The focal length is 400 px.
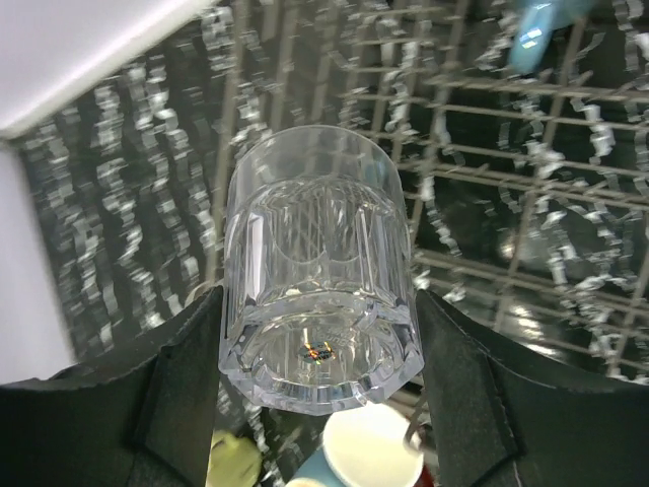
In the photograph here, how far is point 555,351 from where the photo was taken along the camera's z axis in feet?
1.403

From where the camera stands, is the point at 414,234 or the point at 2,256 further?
the point at 2,256

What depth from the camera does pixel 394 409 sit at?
42.6cm

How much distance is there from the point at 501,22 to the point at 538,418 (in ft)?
1.535

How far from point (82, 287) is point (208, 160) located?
14.35 inches

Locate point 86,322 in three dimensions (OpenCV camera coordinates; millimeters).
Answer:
(-444, 136, 722)

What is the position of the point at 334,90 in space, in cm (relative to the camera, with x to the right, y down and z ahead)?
(0.7, -19.7, 49.7)

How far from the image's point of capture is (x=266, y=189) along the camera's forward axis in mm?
141

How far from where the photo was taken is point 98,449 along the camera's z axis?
0.064 metres

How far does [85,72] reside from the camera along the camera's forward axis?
661mm

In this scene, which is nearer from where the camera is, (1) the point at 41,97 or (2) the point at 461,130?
(2) the point at 461,130

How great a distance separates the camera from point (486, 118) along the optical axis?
43.2cm

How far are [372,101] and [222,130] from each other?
223 millimetres

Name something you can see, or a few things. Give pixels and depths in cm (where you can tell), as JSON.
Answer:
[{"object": "dish rack", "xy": [487, 133], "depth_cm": 43.3}, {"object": "clear tumbler", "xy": [316, 255]}, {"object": "wall", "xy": [82, 52], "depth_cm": 62.3}]

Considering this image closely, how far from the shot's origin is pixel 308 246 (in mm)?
122

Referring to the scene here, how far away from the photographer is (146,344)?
3.72 inches

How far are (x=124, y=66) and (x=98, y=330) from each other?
0.456 meters

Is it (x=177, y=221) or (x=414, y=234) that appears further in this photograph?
(x=177, y=221)
